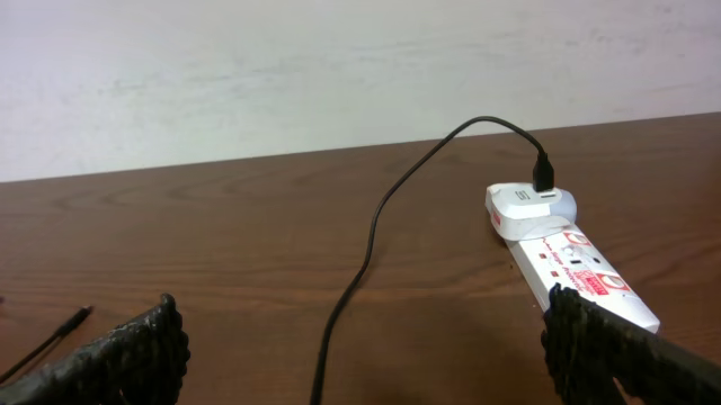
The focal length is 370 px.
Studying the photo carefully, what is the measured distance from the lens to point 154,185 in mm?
587

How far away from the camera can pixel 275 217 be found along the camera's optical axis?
1.508ft

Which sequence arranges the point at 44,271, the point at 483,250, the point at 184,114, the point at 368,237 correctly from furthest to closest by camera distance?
1. the point at 184,114
2. the point at 44,271
3. the point at 368,237
4. the point at 483,250

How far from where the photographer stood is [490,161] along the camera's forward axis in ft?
1.687

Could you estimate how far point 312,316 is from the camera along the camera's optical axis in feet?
1.032

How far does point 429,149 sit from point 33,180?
2.348ft

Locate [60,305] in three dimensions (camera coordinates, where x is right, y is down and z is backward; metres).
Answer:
(-0.301, 0.106, -0.367)

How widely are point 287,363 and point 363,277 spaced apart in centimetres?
10.6

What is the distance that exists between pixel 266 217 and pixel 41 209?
38.7 centimetres

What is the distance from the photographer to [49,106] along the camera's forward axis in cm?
59.1

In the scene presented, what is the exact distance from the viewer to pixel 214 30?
0.527m

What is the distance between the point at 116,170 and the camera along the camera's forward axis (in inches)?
25.55

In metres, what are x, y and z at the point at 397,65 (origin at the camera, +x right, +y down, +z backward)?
(0.060, -0.202, -0.546)

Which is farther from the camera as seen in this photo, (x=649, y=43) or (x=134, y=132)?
(x=134, y=132)

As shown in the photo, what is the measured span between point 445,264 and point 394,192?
0.486ft

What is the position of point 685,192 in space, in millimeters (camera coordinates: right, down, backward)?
(359, -9, -395)

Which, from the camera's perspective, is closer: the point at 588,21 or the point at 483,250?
the point at 483,250

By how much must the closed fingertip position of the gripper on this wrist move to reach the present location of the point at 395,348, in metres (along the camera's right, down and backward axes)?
(0.030, 0.077, -0.182)

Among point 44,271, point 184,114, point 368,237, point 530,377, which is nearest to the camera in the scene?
point 530,377

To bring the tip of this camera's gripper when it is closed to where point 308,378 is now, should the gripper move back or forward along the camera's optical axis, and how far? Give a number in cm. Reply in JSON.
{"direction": "forward", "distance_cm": 17.0}

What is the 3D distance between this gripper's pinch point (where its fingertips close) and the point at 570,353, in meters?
0.050

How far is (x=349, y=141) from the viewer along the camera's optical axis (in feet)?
1.998

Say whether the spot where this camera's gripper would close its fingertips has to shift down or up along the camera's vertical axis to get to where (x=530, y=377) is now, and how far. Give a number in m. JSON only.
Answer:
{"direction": "down", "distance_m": 0.084}

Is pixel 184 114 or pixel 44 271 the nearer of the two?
pixel 44 271

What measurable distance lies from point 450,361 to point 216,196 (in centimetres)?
39.7

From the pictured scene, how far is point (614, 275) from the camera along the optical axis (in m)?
0.274

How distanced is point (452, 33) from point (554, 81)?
0.179m
